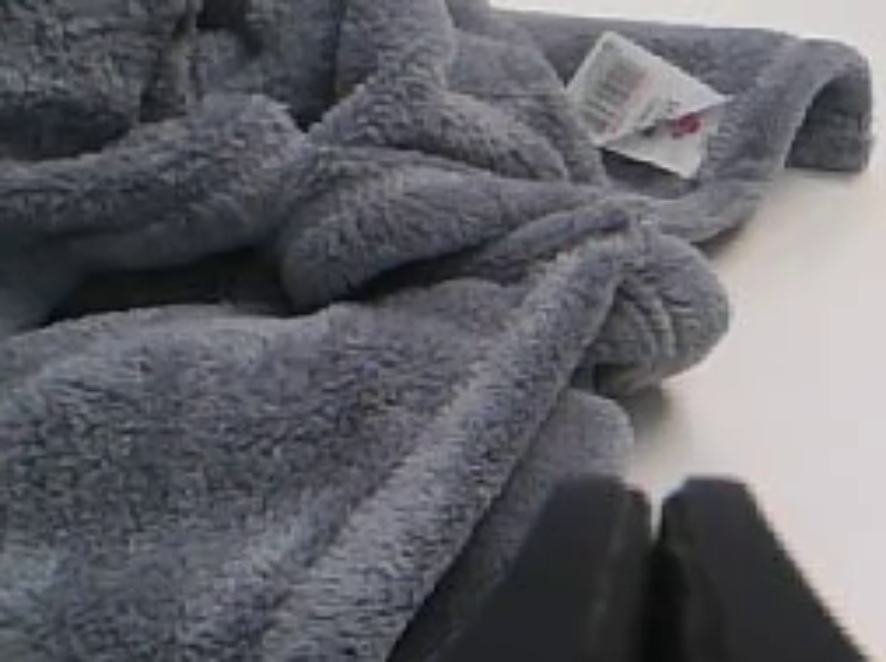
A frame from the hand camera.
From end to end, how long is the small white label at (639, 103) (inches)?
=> About 1.6 in.
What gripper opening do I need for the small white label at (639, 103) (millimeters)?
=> About 28 mm.
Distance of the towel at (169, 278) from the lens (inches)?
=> About 15.0 in.
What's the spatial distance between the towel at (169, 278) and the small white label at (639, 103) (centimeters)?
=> About 14.6 cm.
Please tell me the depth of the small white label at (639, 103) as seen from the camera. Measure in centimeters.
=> About 47.3 cm.
